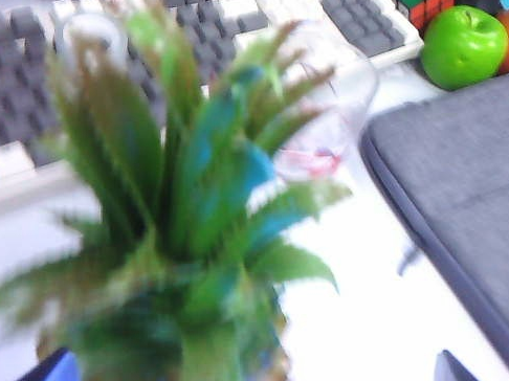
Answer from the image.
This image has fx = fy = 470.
from the fingertips, is the pineapple at <166, 331> under 1.5 inches away

No.

